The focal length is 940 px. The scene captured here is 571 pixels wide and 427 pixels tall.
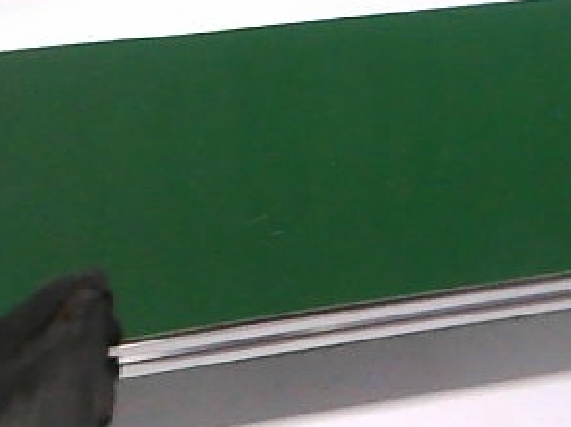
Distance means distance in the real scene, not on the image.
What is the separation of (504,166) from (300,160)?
0.262 ft

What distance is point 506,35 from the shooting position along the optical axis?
41.2cm

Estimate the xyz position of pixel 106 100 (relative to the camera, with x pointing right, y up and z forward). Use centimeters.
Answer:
(-7.3, 4.6, 38.9)

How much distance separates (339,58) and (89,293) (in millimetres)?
306

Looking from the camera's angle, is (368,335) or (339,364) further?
(339,364)

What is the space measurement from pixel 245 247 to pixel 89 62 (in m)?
0.119

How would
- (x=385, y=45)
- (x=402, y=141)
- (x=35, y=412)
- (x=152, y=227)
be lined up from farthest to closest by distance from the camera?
(x=385, y=45)
(x=402, y=141)
(x=152, y=227)
(x=35, y=412)

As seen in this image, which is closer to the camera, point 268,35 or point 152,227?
point 152,227

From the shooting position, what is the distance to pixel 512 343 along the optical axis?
39.5 cm

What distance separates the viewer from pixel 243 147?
1.224 feet

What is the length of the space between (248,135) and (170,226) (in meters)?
0.052

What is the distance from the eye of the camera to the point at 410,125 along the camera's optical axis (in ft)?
1.243

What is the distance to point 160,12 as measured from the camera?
0.525 meters

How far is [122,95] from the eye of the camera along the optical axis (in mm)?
392

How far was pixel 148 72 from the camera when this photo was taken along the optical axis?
39.9cm

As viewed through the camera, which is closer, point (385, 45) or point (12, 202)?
point (12, 202)

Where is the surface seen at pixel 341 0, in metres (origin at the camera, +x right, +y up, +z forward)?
(0.031, 0.121, 0.530)

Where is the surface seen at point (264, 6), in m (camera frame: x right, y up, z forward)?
(-0.012, 0.117, 0.527)

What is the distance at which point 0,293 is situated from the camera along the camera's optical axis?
0.334m

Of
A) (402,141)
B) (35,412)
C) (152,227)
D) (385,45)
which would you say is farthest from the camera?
(385,45)

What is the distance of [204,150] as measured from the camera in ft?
1.221

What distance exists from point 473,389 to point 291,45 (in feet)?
0.536

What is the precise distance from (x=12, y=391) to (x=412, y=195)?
275mm
